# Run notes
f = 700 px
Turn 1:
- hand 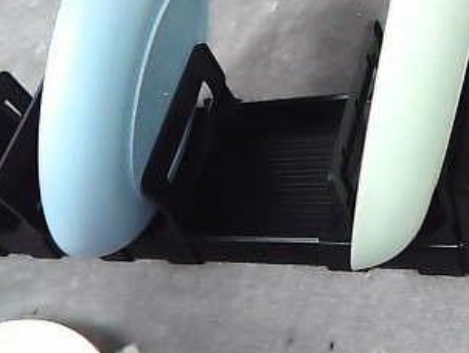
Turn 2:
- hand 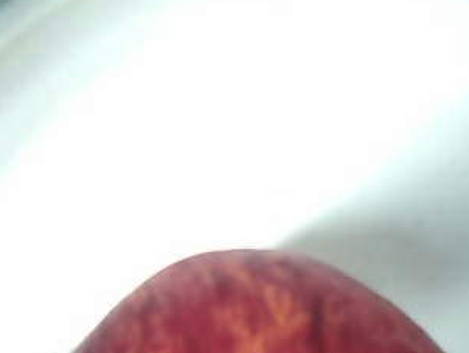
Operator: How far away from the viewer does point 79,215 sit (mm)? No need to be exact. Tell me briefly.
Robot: In camera coordinates, point 79,215 has a depth of 164 mm.
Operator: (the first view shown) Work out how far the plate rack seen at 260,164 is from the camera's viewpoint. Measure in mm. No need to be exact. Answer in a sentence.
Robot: From the lens, the plate rack seen at 260,164 is about 454 mm away.
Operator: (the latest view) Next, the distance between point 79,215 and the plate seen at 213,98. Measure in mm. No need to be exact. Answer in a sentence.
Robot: The estimated distance from the plate seen at 213,98 to point 79,215 is 42 mm.
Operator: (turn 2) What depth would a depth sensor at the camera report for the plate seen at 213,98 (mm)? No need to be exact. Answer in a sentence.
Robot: The camera is separated from the plate seen at 213,98 by 168 mm.
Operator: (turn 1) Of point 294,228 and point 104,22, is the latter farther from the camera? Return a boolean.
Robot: false
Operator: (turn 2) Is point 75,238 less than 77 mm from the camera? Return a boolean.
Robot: false
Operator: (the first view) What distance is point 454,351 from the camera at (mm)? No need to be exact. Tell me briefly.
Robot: The distance between the lens and point 454,351 is 328 mm.
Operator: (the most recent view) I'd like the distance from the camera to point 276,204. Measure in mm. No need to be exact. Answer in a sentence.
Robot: The distance between the camera and point 276,204 comes out to 161 mm.
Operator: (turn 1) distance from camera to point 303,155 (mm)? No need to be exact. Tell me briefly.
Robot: The z-distance from the camera to point 303,155 is 440 mm.
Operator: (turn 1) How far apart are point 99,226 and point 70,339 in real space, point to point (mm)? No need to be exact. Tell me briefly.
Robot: The distance of point 99,226 from point 70,339 is about 107 mm.
